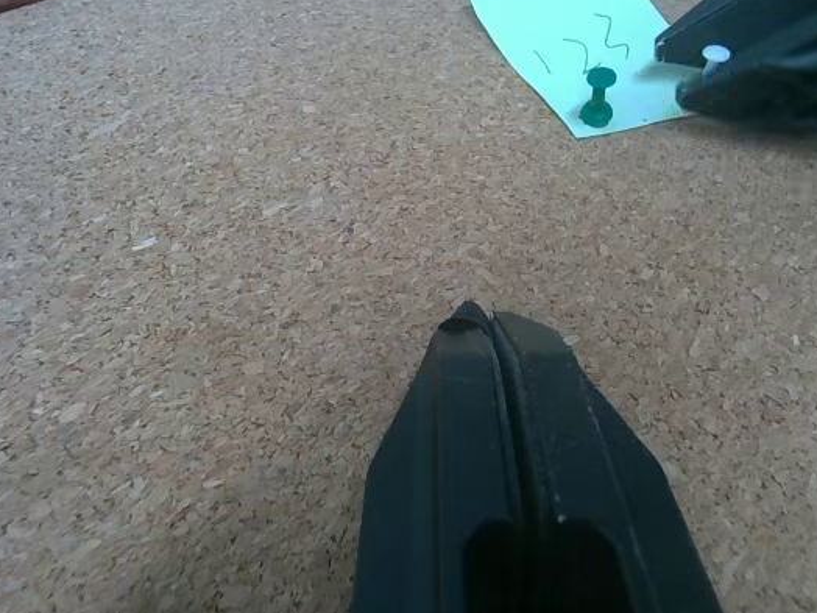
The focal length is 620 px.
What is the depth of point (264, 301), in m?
0.110
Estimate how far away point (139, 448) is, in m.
0.091
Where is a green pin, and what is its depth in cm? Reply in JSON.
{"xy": [596, 114], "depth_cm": 15.0}
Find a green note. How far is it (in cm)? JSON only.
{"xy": [560, 5], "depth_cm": 19.2}
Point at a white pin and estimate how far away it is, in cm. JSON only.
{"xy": [716, 55], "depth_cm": 15.3}
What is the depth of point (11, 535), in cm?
8.2
